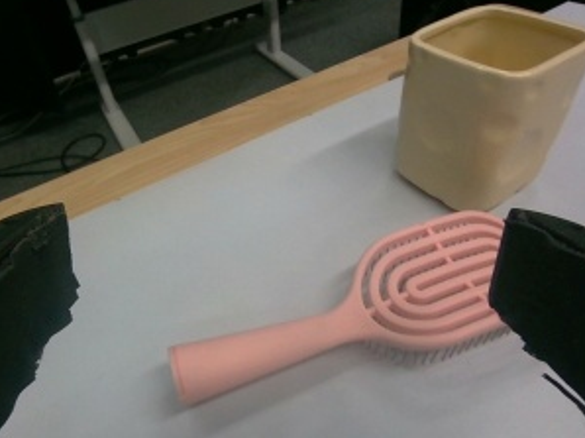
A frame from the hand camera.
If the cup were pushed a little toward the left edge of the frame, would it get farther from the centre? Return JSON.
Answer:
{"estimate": "no"}
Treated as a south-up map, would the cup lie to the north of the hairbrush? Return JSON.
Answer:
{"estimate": "no"}
